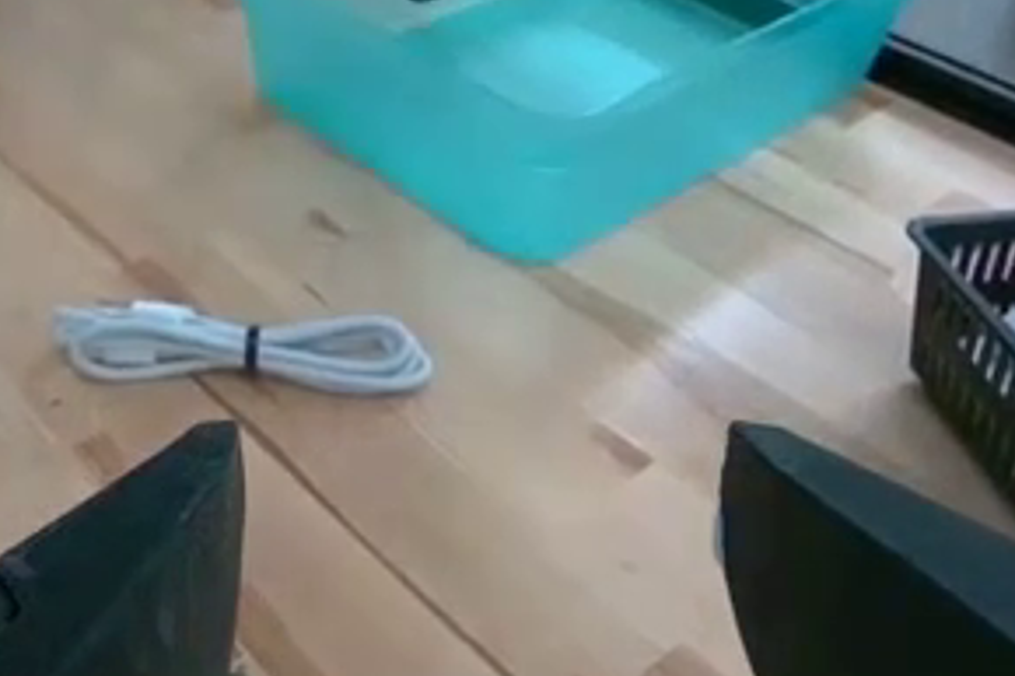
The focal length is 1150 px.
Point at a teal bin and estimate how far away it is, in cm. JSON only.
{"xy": [484, 96], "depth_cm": 37.9}
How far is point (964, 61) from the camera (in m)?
0.519
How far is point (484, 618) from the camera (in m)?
0.295
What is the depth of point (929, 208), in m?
0.454
